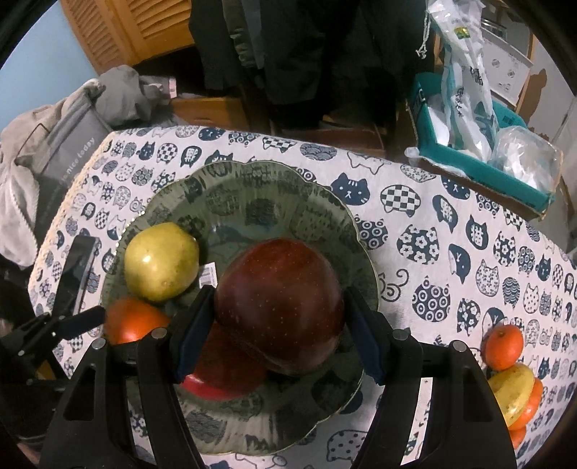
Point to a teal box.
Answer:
[480, 166]

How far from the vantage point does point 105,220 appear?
0.882 feet

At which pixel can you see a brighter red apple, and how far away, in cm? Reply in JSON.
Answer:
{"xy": [216, 375], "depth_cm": 11.3}

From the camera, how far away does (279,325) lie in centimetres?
8.1

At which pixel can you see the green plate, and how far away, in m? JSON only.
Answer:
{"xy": [289, 202], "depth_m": 0.217}

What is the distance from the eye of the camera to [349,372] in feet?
0.441

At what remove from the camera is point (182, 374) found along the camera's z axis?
0.063 meters

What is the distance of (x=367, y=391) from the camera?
4.83 inches

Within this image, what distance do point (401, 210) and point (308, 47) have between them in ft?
1.054

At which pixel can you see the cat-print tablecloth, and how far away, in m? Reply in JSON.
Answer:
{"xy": [451, 253], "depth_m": 0.157}

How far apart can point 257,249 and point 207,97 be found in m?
0.723

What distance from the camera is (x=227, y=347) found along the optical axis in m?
0.122

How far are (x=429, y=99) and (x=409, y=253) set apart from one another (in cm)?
40.2

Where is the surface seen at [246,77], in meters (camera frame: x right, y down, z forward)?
(-0.071, -0.345, 0.401)

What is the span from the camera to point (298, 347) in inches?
3.18

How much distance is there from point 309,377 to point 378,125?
0.625 meters

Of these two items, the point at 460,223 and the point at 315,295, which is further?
the point at 460,223

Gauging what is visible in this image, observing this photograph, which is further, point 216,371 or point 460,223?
point 460,223

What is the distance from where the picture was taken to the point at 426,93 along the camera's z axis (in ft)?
1.061

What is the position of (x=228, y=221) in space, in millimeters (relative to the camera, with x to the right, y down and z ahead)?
(-53, -13, 231)

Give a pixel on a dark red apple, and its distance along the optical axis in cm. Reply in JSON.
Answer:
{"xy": [280, 303], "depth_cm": 8.3}

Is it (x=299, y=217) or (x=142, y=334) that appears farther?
(x=299, y=217)
